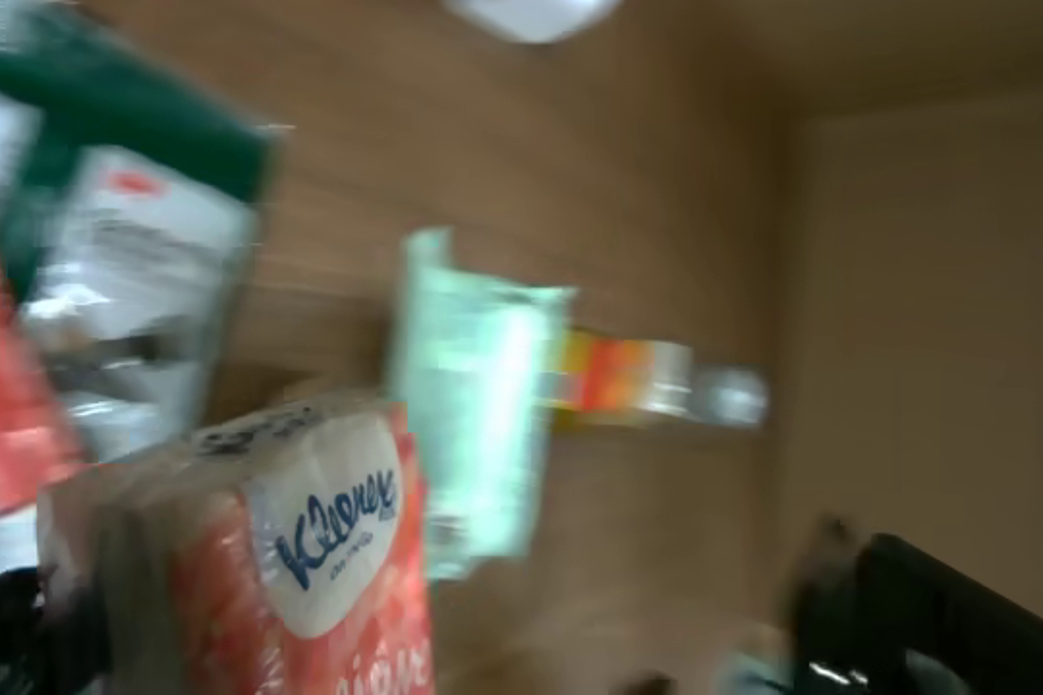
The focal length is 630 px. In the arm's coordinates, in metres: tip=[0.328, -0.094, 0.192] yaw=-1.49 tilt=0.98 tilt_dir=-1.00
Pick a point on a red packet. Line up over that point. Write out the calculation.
Red packet: pixel (4, 435)
Where the gripper would land: (422, 537)
Offset right in the image ≈ -0.023 m
Offset up in the image ≈ 0.002 m
Image right, in the arm's axes = (cos(yaw), sin(yaw)) = (cos(-1.49), sin(-1.49)) = (0.081, -0.997)
Image up, in the arm's axes = (-sin(yaw), cos(yaw)) = (0.997, 0.081)
Move = offset right × image right + offset up × image up = -0.023 × (0.081, -0.997) + 0.002 × (0.997, 0.081) = (0.000, 0.023) m
Target = tip + move = (0.328, -0.094) + (0.000, 0.023) = (0.328, -0.071) m
Length of the move = √(0.000² + 0.023²) = 0.023 m
Lined up already (within 0.02 m)? 0.023 ≥ 0.02, so no
